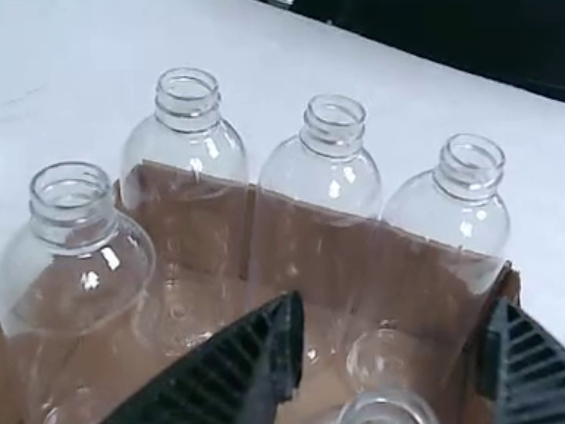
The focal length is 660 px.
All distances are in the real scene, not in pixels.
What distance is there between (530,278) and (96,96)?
287 millimetres

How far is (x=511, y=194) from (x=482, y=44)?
0.324m

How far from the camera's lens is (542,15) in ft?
2.065

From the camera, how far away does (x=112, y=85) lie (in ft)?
1.461

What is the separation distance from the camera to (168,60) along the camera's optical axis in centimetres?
48.1

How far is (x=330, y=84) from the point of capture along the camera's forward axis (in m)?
0.487

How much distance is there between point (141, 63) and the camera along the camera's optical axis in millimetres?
472

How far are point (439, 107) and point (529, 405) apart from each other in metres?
0.404

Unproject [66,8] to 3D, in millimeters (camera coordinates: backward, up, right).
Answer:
(-518, 153, -161)

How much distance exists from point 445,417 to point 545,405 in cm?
20.2

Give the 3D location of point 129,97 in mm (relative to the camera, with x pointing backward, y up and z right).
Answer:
(-437, 73, -97)

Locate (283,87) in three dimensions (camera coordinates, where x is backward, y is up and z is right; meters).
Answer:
(-0.474, 0.089, 0.001)

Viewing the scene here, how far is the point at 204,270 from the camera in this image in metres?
0.313

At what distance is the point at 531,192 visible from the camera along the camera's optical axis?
40.7 centimetres

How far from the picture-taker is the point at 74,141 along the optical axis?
15.45 inches

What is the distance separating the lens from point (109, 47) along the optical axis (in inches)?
19.07
